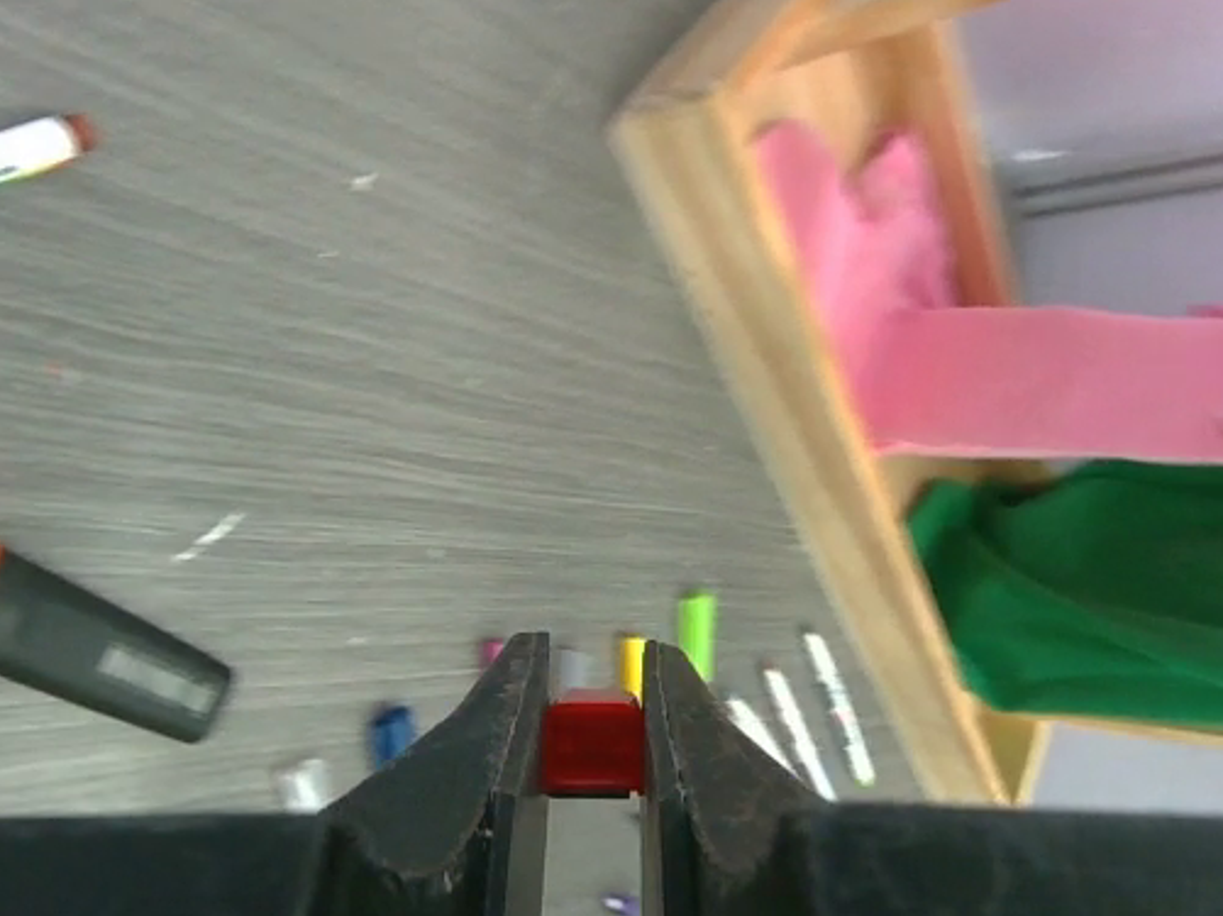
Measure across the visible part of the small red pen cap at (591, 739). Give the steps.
Physical size ≈ 1.2 cm
Edge pixels: (591, 702), (591, 797)
Size in the image = 797 - 702 = 95 px
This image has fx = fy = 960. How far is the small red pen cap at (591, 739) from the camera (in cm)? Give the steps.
Depth = focal length · physical size / size in the image = 960 · 1.2 / 95 = 12.1 cm
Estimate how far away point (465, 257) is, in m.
0.34
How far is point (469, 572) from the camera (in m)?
0.35
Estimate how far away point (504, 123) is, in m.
0.35
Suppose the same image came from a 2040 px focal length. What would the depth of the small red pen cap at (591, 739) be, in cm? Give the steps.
Depth = focal length · physical size / size in the image = 2040 · 1.2 / 95 = 25.8 cm
